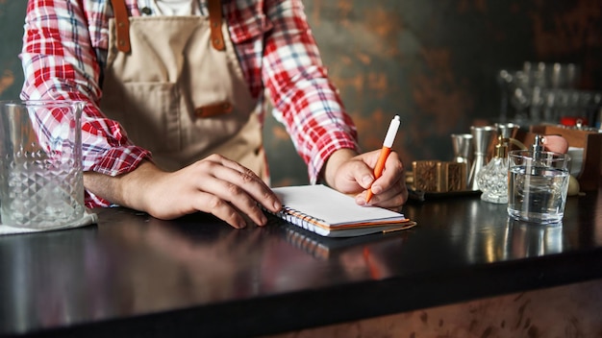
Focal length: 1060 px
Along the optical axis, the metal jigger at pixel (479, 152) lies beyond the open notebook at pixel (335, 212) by 0.3 m.
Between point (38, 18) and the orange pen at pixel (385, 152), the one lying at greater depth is point (38, 18).
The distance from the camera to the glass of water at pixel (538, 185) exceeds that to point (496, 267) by 0.2 m.
